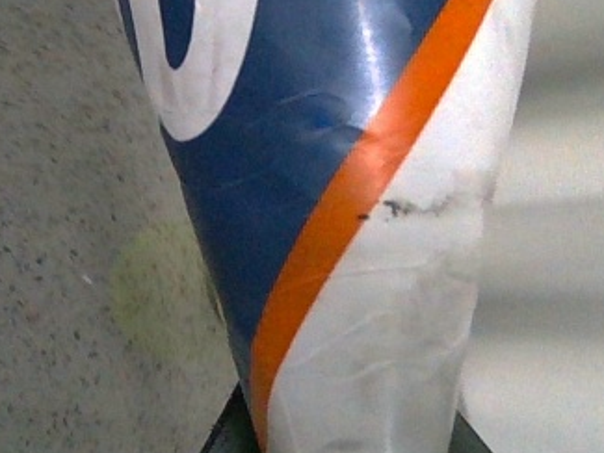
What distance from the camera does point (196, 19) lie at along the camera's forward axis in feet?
0.221

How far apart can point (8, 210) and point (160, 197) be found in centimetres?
7.4

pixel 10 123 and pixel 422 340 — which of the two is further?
pixel 10 123

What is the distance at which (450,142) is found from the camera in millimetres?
66

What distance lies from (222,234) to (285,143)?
0.43 inches

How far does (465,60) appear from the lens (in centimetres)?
6.7

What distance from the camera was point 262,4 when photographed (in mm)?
65

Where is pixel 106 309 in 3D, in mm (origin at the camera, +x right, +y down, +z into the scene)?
(-72, 30, 270)

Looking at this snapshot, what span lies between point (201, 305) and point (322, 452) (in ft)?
0.831

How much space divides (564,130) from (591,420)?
0.202 meters

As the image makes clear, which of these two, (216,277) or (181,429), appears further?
(181,429)

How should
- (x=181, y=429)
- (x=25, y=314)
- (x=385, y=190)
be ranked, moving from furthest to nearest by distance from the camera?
(x=181, y=429), (x=25, y=314), (x=385, y=190)

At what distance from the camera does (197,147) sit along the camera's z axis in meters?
0.069

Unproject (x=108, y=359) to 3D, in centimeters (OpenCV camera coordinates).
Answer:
(-7.1, 4.9, 26.8)

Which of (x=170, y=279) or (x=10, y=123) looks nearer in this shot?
(x=10, y=123)

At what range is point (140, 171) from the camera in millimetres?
292

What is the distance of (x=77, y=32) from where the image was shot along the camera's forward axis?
0.885 ft

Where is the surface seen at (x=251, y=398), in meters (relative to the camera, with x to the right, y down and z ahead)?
(-0.005, 0.016, 0.072)

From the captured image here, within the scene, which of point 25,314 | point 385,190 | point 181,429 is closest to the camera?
point 385,190

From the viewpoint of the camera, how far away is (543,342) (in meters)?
0.533

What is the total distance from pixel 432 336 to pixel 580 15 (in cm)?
41.1

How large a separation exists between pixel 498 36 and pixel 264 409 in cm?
4.1

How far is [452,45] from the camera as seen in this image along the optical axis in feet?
0.217
